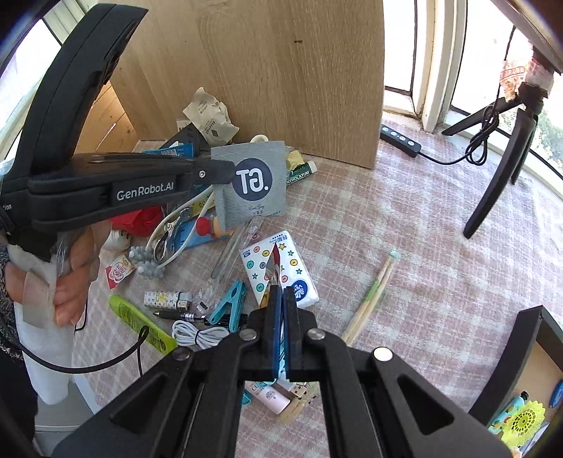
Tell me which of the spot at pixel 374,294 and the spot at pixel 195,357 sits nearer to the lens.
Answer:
The spot at pixel 195,357 is closer.
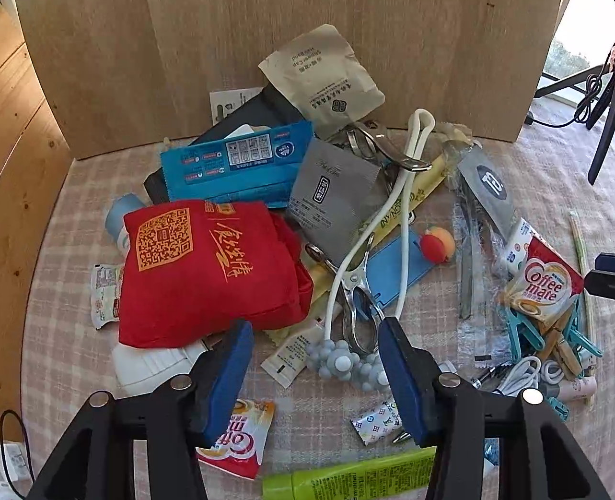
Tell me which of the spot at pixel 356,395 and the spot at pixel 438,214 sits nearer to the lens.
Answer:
The spot at pixel 356,395 is closer.
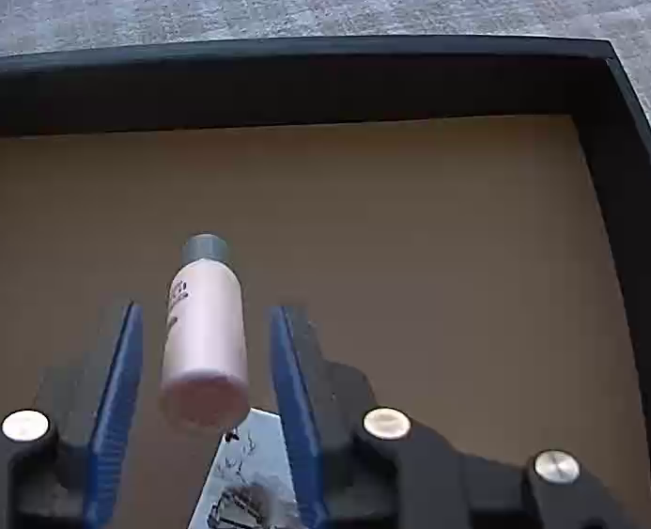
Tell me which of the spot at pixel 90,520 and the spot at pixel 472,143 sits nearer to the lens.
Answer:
The spot at pixel 90,520 is closer.
